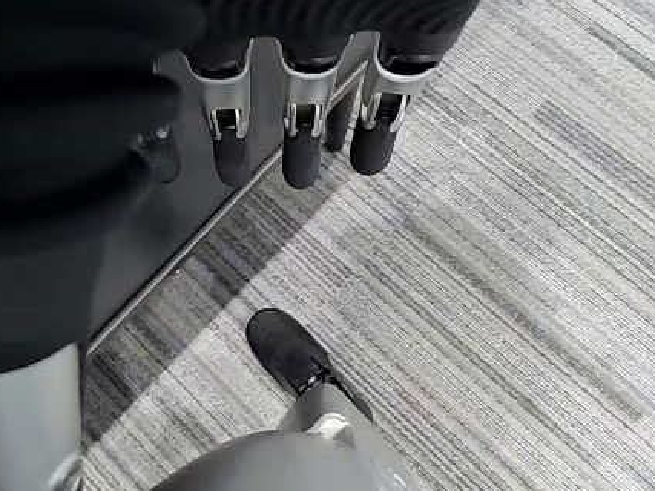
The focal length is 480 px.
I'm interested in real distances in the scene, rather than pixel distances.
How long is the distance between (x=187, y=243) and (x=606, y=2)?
634 mm

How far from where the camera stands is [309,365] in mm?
512

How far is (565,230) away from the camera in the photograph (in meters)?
0.613

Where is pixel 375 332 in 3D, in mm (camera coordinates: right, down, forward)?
(56, 104, 579)

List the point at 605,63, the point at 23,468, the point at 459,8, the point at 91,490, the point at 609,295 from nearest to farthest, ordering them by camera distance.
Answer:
the point at 23,468 < the point at 459,8 < the point at 91,490 < the point at 609,295 < the point at 605,63

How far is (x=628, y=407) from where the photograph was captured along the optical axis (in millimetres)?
569

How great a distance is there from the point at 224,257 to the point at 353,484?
0.473 metres

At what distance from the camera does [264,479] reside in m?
0.107

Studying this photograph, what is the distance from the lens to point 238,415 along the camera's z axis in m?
0.552

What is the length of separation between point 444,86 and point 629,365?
39.0cm

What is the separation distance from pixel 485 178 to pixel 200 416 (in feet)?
1.470

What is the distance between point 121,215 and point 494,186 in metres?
0.608

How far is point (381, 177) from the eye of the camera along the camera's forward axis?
62.5 cm

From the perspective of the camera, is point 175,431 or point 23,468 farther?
point 175,431

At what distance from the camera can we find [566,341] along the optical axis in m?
0.584

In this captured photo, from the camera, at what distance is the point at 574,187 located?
0.626 meters

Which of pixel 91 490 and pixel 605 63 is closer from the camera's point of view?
pixel 91 490

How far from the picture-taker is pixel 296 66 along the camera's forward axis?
0.147 meters

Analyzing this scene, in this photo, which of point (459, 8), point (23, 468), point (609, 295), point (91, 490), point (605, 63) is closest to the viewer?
point (23, 468)

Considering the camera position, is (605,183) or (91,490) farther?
(605,183)

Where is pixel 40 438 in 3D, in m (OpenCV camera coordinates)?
(-0.042, 0.029, 0.065)

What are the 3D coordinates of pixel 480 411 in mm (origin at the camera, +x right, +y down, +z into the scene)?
(172, 190, 563)

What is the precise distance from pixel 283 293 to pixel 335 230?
0.332 feet
